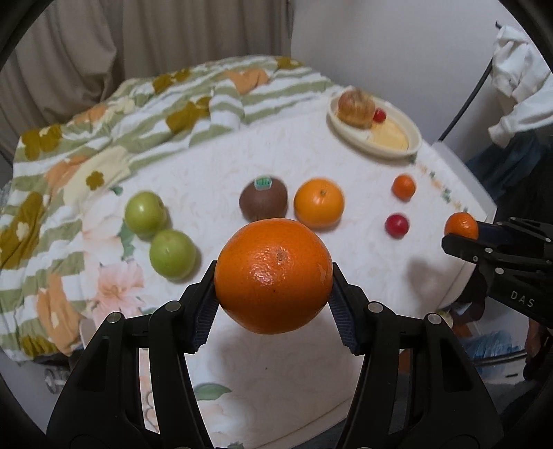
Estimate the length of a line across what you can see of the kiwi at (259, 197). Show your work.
True size ≈ 5.5 cm
Opposite edges: (238, 201), (287, 194)
Apparent size = √((287 − 238)² + (201 − 194)²) = 49 px
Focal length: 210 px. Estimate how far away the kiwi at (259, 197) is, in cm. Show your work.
Distance = focal length × true size / apparent size = 210 × 5.5 / 49 = 23.6 cm
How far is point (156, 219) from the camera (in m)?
0.22
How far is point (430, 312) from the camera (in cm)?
19.6
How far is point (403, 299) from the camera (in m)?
0.20
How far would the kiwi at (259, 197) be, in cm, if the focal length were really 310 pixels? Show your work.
Distance = focal length × true size / apparent size = 310 × 5.5 / 49 = 34.8 cm
